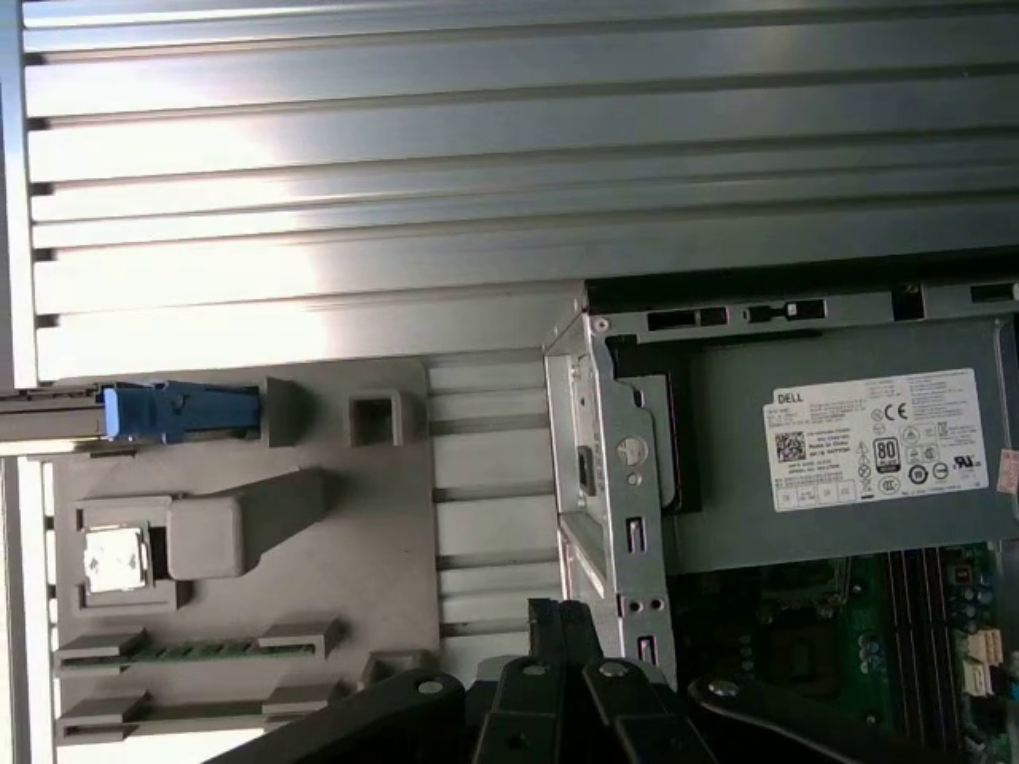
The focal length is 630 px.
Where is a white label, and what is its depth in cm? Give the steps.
Location: (857, 441)
Edge pixels: (767, 452), (979, 427)
Size in pixels = √((979 − 767)² + (452 − 427)²) = 213 px
Actual size ≈ 7.7 cm
Distance from the camera = focal length × actual size / size in pixels = 630 × 7.7 / 213 = 22.8 cm
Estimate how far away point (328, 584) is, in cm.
36.3
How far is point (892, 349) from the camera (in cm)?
22.0
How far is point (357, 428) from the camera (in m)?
0.338
